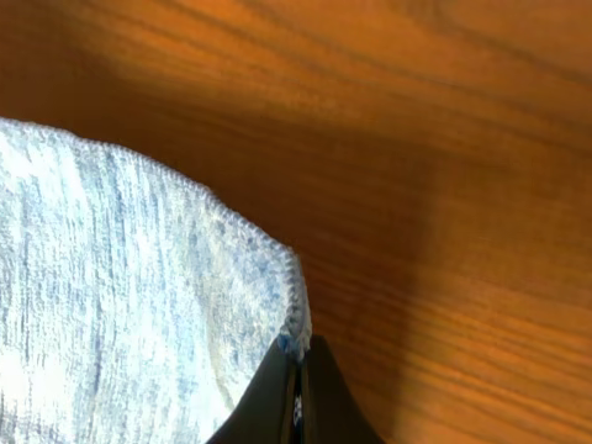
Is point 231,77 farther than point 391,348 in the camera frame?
Yes

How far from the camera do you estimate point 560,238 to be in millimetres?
172

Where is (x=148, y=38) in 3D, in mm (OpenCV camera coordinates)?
(-80, -100, 216)

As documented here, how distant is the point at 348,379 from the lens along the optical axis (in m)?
0.188

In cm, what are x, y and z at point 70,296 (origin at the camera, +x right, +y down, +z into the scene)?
(-12.3, 4.1, 21.7)

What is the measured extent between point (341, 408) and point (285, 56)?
179 millimetres

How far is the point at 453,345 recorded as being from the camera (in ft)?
0.589

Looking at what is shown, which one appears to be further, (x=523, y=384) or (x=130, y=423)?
(x=130, y=423)

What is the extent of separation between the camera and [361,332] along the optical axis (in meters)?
0.188

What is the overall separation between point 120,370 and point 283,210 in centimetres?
12.0

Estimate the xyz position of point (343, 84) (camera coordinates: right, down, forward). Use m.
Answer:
(0.023, -0.067, 0.193)

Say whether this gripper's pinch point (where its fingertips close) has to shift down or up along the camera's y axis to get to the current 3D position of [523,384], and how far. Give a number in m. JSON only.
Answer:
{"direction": "down", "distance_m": 0.036}

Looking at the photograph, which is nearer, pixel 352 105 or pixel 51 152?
pixel 352 105

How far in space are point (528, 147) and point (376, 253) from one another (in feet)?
0.268

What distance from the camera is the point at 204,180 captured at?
20.6 centimetres

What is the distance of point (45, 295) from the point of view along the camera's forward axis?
0.221 meters

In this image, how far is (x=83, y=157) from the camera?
8.45 inches

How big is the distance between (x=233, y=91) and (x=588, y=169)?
16.8 cm

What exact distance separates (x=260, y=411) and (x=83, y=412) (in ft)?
0.654

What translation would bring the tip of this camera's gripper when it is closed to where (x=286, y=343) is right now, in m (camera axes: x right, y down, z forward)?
(-0.002, -0.009, -0.010)

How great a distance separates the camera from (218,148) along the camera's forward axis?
20.5 centimetres

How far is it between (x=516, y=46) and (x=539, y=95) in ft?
0.081

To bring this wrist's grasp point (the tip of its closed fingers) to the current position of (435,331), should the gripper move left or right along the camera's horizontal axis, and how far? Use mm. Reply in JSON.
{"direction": "right", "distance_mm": 64}

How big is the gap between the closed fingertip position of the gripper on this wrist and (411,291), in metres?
0.104

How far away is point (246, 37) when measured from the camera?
0.671 feet
